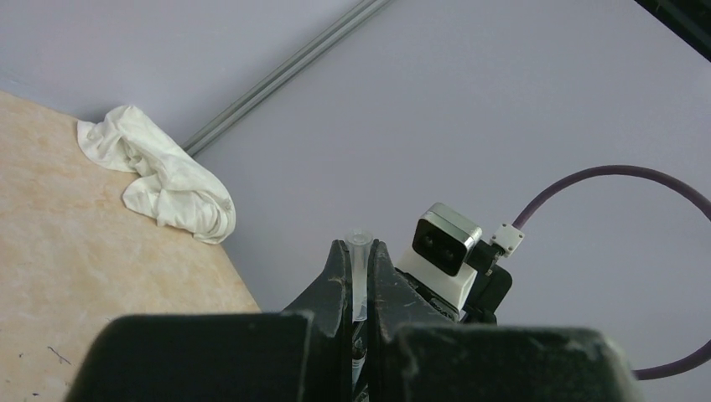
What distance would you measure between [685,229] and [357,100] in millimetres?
651

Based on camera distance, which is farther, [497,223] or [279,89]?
[279,89]

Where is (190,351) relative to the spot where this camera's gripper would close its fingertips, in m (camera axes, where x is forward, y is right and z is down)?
(-0.117, -0.016, -0.006)

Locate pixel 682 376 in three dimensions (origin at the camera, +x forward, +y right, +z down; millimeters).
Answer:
(601, 538, 294)

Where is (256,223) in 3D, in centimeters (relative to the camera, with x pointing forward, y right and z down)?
(79.0, -23.0, 4.8)

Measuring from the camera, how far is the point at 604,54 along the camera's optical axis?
68.7cm

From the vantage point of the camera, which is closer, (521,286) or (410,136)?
(521,286)

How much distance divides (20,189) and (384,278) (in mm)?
491

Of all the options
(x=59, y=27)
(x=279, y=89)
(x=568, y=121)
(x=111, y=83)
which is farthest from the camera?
(x=279, y=89)

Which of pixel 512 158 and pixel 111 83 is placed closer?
pixel 111 83

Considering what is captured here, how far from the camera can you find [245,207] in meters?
0.801

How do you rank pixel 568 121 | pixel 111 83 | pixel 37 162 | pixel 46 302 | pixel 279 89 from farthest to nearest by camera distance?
pixel 279 89 → pixel 568 121 → pixel 111 83 → pixel 37 162 → pixel 46 302

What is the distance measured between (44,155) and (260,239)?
1.308 feet

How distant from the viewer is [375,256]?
0.391 feet

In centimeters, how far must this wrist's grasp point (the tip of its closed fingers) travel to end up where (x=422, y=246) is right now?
13.5

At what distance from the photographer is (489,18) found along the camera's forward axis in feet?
2.463

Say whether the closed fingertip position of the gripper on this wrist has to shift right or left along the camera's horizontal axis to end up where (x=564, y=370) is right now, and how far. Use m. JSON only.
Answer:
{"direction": "right", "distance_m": 0.018}

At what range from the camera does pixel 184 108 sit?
0.742 m

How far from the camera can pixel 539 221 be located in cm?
67.2

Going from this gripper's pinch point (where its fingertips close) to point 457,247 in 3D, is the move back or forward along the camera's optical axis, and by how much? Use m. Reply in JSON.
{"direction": "forward", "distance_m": 0.103}

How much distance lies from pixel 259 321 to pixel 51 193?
54.3cm

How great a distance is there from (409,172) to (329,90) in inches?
10.23

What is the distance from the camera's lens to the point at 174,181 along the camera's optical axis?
621 mm

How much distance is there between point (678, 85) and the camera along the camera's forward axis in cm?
65.0

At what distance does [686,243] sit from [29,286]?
0.917 meters

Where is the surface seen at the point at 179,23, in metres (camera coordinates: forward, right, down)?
(0.582, -0.295, -0.288)

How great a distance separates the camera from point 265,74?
0.809 meters
